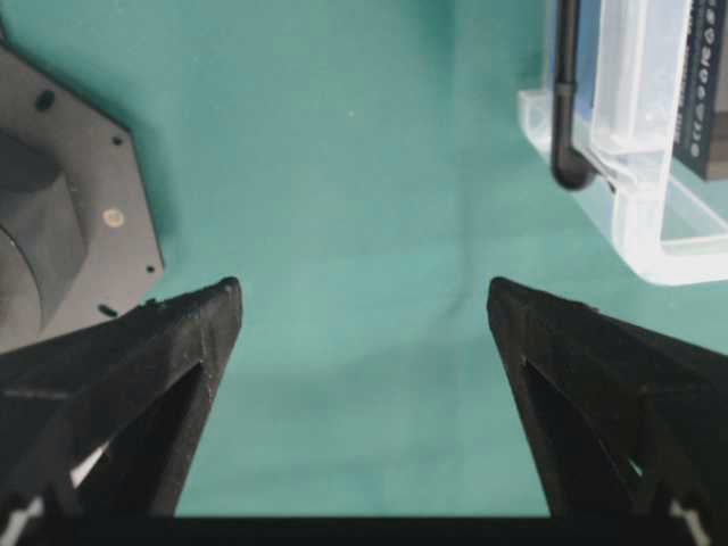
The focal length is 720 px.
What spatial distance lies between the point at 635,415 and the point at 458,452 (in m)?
0.478

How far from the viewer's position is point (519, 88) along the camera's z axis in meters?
0.418

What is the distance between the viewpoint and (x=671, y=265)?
28.9cm

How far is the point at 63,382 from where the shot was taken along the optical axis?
10.0cm

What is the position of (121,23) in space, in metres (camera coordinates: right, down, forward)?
(-0.126, -0.123, 0.378)

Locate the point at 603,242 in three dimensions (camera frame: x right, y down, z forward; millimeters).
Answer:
(156, -12, 477)

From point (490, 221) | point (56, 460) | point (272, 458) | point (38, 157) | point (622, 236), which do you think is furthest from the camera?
point (272, 458)

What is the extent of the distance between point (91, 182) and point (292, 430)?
0.227 metres

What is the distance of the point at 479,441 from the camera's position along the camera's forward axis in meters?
0.549

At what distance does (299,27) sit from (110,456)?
0.303 metres

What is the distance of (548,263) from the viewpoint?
479 millimetres

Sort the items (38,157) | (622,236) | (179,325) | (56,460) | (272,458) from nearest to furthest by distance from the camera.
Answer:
(56,460) → (179,325) → (622,236) → (38,157) → (272,458)

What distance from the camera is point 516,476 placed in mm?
570

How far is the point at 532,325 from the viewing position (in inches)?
5.18

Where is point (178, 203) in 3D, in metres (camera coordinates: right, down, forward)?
(-0.109, -0.034, 0.429)

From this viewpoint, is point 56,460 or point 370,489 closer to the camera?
point 56,460

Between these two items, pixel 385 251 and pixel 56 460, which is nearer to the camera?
pixel 56 460

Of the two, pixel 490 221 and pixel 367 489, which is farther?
pixel 367 489

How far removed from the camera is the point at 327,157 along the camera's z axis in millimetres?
425

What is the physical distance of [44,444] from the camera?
0.091 m

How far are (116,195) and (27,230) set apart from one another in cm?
5.5

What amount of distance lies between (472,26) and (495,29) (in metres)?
0.013

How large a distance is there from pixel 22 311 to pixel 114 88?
0.419ft
